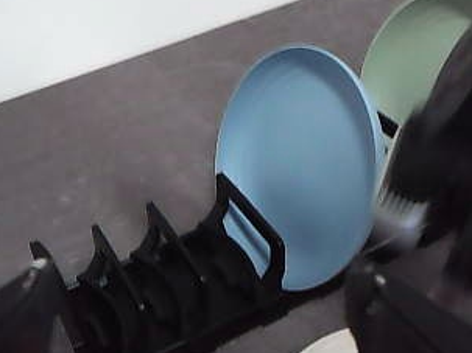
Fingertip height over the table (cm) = 38
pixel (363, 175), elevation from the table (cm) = 12
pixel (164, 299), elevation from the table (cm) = 2
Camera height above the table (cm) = 48
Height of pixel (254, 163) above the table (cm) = 7
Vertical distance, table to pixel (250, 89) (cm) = 13
